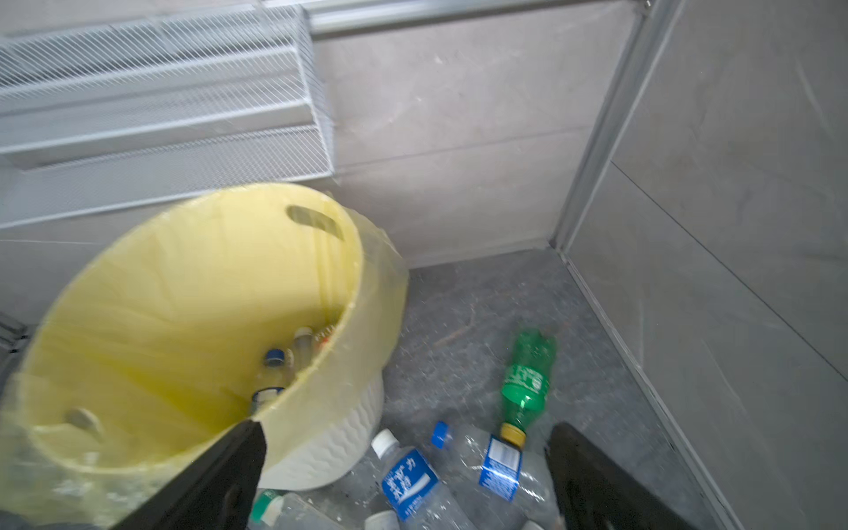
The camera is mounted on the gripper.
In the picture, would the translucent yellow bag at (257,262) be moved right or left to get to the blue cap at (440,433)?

Right

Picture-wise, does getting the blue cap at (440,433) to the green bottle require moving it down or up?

Up

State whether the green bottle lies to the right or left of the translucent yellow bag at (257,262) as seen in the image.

Right

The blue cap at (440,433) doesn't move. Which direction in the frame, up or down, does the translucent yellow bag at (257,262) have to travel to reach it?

Down

